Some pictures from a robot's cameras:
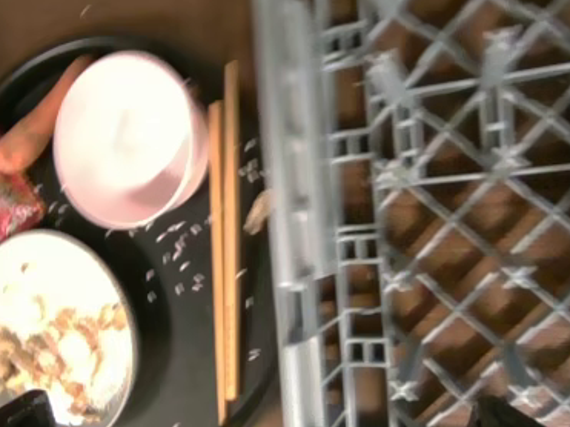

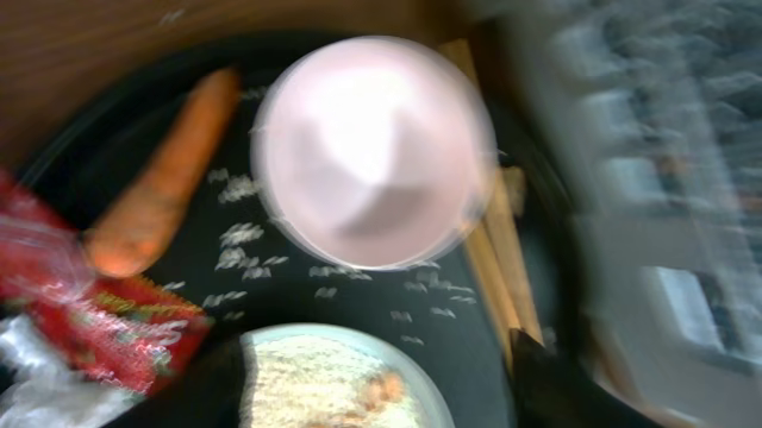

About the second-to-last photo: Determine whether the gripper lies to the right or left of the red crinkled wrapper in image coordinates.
right
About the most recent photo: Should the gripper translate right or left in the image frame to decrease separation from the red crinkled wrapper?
left
